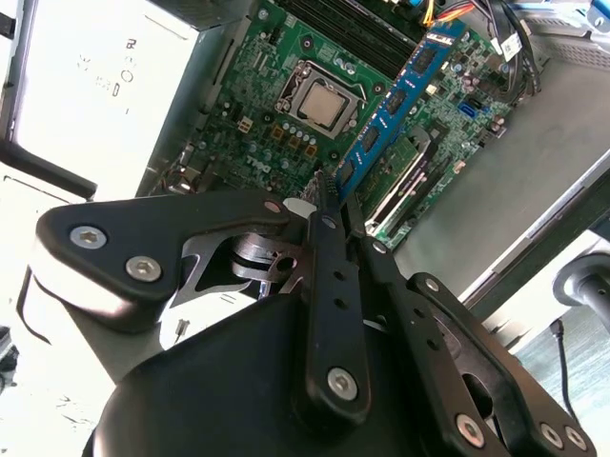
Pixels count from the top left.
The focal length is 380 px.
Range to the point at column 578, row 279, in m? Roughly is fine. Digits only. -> 0.46
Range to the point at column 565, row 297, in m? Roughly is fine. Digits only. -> 0.48
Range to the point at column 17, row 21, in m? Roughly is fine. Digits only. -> 0.19
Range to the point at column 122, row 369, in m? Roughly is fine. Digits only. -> 0.07
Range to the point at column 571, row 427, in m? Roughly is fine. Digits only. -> 0.08
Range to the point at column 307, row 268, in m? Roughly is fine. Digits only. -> 0.10
